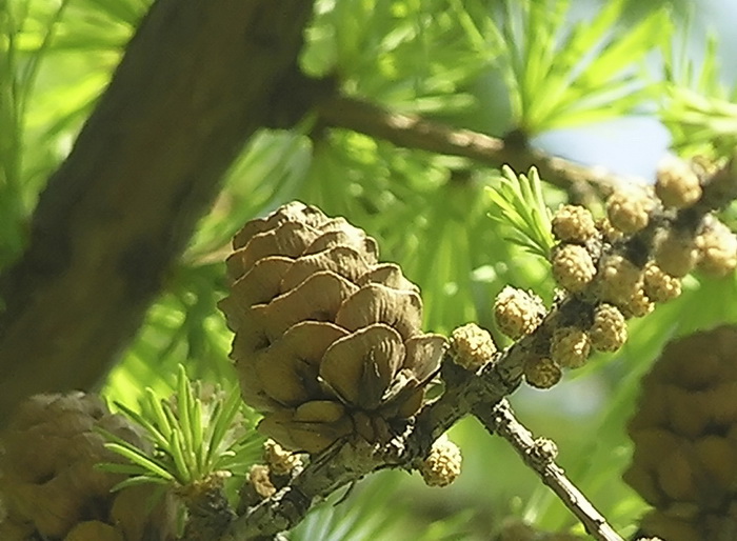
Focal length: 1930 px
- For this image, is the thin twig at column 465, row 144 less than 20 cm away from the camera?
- No.
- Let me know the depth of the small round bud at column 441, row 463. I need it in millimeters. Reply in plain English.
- The small round bud at column 441, row 463 is at a depth of 212 mm.
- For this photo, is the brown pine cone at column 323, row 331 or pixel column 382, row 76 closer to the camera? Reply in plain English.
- Weighing the brown pine cone at column 323, row 331 against pixel column 382, row 76 for camera distance, the nearer is the brown pine cone at column 323, row 331.
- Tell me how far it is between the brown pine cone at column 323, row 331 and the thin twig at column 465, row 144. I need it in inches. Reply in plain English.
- The thin twig at column 465, row 144 lies at a distance from the brown pine cone at column 323, row 331 of about 3.5 in.
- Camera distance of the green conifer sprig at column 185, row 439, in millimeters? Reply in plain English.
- Relative to the camera, the green conifer sprig at column 185, row 439 sits at a depth of 221 mm.
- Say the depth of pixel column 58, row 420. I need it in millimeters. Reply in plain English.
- Along the camera's viewing axis, pixel column 58, row 420 is 227 mm out.
